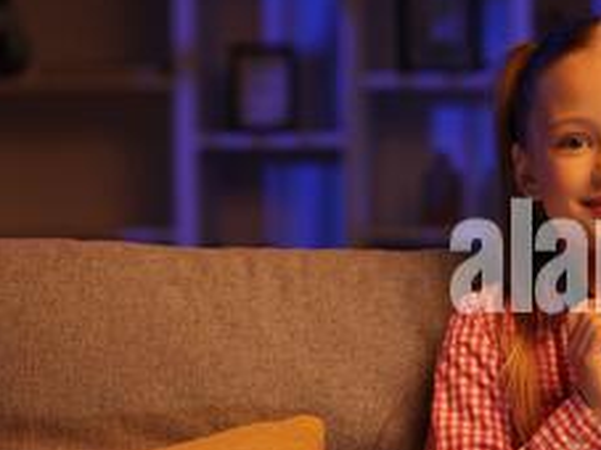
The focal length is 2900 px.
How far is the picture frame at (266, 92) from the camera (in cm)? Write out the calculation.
Edge pixels: (262, 42), (262, 131)
Actual span ≈ 15.0 cm
Apparent span = 131 − 42 = 89 px
Depth = focal length × actual span ÷ apparent span = 2900 × 15.0 ÷ 89 = 488.8 cm
